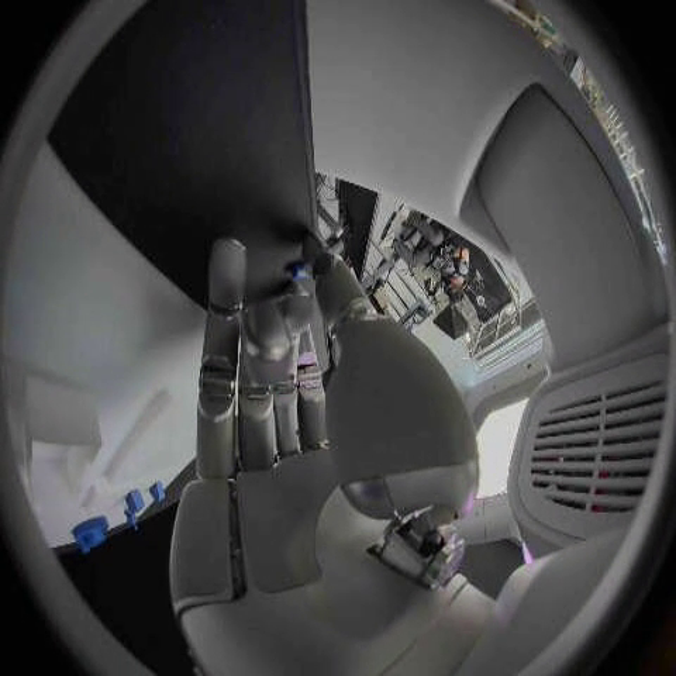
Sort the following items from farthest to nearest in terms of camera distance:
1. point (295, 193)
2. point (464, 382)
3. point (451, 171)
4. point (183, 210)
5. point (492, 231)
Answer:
point (464, 382)
point (492, 231)
point (451, 171)
point (295, 193)
point (183, 210)

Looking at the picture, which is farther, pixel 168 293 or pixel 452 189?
pixel 452 189

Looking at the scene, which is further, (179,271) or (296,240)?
(296,240)

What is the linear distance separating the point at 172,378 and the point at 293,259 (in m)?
0.099

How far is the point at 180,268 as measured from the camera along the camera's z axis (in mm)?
60

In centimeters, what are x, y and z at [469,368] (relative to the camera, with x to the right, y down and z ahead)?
(253.9, 46.0, 295.3)

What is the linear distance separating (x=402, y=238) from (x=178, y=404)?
2637 mm

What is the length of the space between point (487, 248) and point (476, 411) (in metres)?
3.322

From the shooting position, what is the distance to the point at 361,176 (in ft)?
0.550

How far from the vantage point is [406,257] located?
214.7 centimetres

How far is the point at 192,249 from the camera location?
0.197 ft

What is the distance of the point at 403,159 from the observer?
0.444ft

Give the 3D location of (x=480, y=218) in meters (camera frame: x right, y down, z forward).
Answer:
(0.179, -0.115, 0.170)

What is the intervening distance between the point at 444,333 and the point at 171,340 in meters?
3.568

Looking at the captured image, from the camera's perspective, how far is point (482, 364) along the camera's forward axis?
2903 mm

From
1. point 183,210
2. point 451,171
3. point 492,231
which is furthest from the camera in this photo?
point 492,231

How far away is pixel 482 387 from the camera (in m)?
2.743

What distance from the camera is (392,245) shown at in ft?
7.458

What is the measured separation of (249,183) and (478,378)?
13.395ft

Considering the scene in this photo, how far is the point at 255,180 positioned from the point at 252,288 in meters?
0.055

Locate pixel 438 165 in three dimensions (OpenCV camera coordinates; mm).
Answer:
(94, -123, 126)

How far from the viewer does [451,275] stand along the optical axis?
2.292m

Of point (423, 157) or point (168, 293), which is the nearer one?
point (168, 293)
